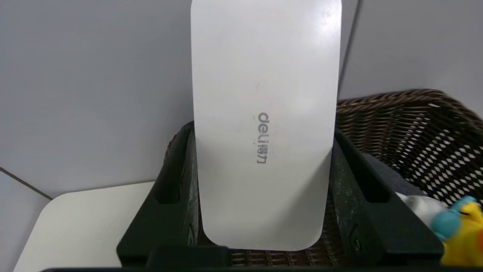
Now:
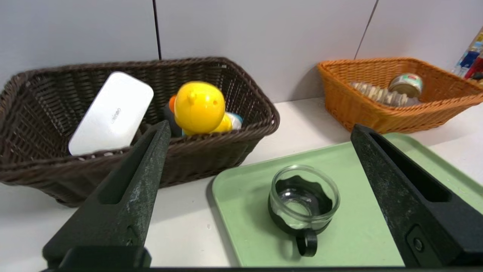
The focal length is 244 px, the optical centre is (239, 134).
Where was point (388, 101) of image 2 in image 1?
out of view
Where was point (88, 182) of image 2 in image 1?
out of view
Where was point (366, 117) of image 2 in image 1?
out of view
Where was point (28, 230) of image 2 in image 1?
out of view
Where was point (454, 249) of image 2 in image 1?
on the gripper
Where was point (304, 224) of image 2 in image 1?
out of view
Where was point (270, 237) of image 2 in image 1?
out of view
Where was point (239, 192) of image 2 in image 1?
out of view
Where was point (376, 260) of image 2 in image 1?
out of view
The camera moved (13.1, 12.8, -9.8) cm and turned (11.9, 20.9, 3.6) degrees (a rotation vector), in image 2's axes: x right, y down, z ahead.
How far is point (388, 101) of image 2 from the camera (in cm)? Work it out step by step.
Match in image 1: out of view, so can't triangulate
Depth by eye: about 46.3 cm
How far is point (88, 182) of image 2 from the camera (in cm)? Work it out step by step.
Match in image 1: out of view, so can't triangulate
Depth by eye: about 23.7 cm
